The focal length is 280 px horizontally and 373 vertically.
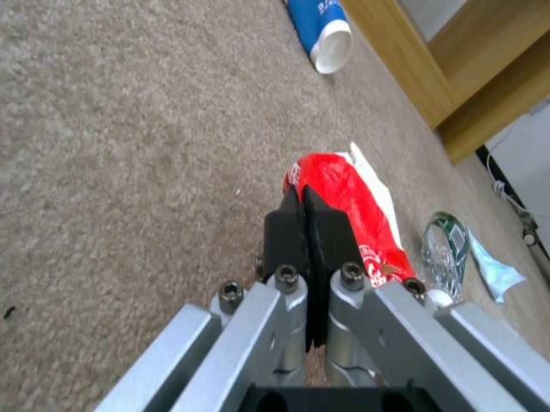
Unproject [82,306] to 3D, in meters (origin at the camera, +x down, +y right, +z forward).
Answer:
(0.034, -0.085, 0.123)

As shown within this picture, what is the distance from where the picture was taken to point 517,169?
1463mm

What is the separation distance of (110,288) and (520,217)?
1.913 meters

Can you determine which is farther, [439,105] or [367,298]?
[439,105]

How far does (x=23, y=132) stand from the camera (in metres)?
0.134

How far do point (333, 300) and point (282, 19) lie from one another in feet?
1.297

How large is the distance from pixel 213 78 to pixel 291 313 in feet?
0.668

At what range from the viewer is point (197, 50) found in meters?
0.249

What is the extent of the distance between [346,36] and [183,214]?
329mm

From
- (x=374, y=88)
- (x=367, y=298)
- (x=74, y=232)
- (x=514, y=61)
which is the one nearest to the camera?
(x=367, y=298)

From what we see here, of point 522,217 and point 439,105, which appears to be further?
point 522,217

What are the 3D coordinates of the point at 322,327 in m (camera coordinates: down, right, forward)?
(0.034, 0.018, 0.103)

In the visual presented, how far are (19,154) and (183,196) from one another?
80 mm

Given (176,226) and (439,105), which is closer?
(176,226)

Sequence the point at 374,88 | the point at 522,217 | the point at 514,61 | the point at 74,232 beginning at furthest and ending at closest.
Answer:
the point at 522,217 → the point at 514,61 → the point at 374,88 → the point at 74,232

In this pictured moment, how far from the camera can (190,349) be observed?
0.070 m

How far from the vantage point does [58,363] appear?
11.0 cm

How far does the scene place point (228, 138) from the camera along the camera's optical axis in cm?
23.1

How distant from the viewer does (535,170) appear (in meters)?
1.439

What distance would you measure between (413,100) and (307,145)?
0.683 metres

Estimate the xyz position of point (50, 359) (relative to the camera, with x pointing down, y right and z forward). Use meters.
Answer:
(0.046, -0.089, 0.109)

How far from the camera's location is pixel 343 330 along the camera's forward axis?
9.1 cm

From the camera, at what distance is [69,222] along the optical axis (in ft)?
0.433
